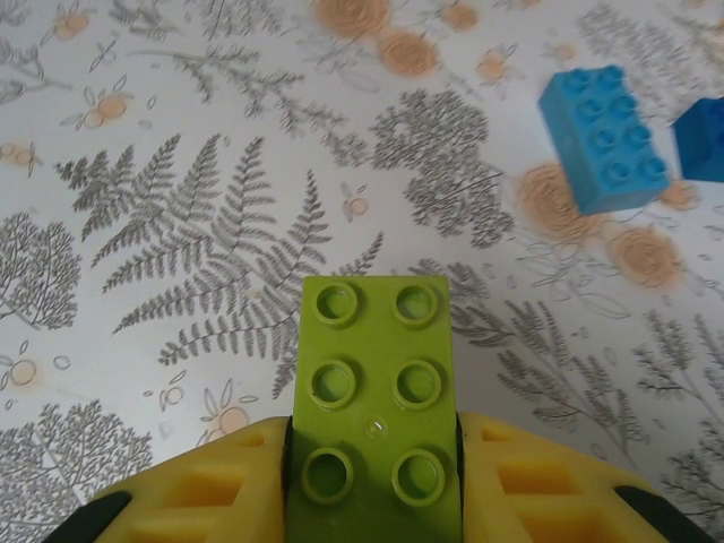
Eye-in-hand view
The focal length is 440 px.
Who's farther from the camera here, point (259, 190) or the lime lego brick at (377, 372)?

point (259, 190)

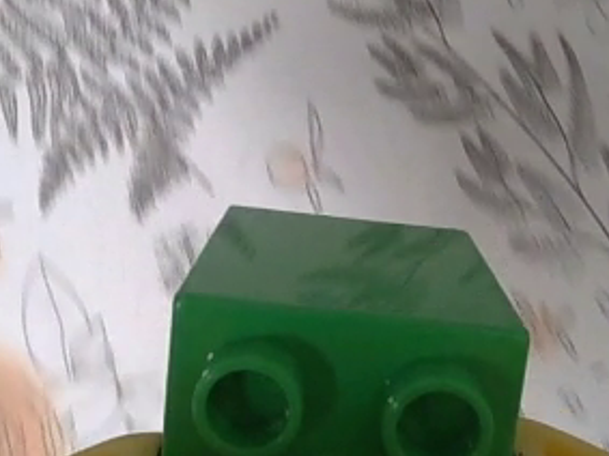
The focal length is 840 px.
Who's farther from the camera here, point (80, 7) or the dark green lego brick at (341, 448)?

point (80, 7)

